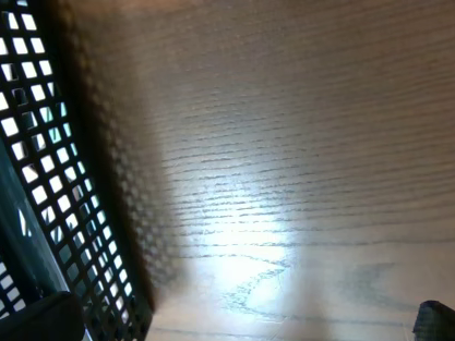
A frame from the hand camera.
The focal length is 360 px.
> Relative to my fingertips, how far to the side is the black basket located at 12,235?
0.188 meters to the left
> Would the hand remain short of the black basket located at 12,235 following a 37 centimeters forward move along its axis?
No
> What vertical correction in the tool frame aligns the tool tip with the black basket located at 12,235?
0.076 meters down
